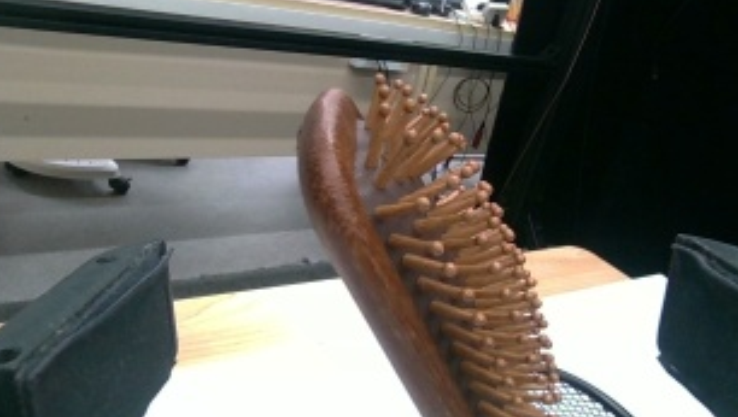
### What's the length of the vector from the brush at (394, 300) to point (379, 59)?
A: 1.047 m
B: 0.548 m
A

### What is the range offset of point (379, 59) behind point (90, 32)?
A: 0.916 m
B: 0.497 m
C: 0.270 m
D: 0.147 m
C

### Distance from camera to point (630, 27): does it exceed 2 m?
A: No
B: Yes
A

